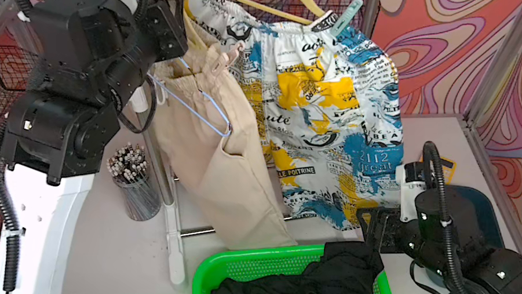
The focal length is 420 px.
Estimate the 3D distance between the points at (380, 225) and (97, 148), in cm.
44.5
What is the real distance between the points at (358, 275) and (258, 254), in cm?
19.5
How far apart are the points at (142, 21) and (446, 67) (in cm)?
93.5
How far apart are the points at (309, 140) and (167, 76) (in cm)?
29.2
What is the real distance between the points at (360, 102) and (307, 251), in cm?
33.8
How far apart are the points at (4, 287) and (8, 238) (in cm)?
4.6
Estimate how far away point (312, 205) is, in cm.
94.4
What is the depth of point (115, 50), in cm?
39.7
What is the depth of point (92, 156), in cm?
39.2
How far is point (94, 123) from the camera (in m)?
0.380
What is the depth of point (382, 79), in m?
0.632
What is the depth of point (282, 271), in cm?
88.7
